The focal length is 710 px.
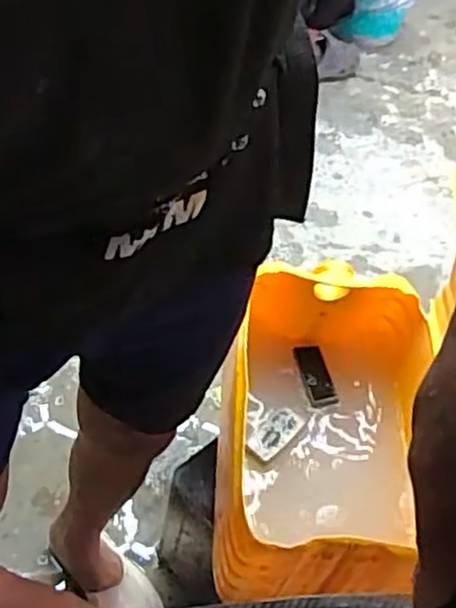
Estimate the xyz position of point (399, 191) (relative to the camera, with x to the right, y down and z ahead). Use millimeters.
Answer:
(432, -284, 1896)

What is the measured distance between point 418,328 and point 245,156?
0.525m

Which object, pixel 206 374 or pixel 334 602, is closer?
pixel 334 602

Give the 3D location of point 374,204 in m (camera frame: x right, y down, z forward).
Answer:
(0.361, -0.247, 1.854)

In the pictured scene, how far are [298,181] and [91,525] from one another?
2.395ft

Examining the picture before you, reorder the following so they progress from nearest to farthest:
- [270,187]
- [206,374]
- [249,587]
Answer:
1. [270,187]
2. [206,374]
3. [249,587]

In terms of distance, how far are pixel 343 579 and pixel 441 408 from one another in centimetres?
49.8

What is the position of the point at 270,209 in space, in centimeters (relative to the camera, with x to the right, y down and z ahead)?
(3.1, -7.0, 54.7)

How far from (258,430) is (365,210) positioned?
106.7 centimetres

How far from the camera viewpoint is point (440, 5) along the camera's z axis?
2.567 meters

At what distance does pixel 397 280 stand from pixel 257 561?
420mm

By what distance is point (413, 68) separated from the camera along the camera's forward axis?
2319 mm

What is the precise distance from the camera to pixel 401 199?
187.6 centimetres

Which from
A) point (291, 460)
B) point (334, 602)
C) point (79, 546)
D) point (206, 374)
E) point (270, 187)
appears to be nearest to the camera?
point (334, 602)

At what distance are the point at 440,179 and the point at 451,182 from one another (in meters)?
0.033

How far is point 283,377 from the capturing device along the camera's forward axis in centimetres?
103.6

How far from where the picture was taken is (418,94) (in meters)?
2.239

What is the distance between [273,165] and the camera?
0.518m

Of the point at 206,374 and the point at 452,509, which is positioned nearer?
the point at 452,509

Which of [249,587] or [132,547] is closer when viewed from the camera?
[249,587]

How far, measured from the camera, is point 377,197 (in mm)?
1867

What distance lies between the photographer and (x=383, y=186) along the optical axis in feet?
6.232

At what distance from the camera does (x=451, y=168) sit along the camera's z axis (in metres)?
1.971
